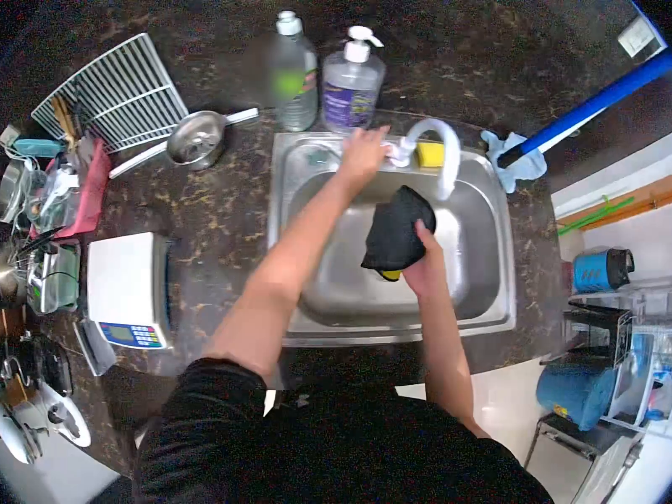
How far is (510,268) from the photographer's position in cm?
49.4

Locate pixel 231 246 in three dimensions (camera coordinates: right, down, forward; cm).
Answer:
(-20.0, -1.2, 46.6)

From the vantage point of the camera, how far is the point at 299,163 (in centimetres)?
50.4

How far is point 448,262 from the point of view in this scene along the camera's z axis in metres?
0.654

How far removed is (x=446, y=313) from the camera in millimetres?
347

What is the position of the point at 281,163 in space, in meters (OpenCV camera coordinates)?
(-0.110, -0.179, 0.495)

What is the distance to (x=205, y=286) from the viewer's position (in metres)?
0.449

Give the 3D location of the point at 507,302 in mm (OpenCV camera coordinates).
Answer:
(389, 108, 483)

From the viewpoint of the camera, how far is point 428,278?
1.187ft

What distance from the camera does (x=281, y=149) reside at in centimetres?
50.1

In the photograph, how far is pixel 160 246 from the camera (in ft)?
1.351

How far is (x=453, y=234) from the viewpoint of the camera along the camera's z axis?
638mm
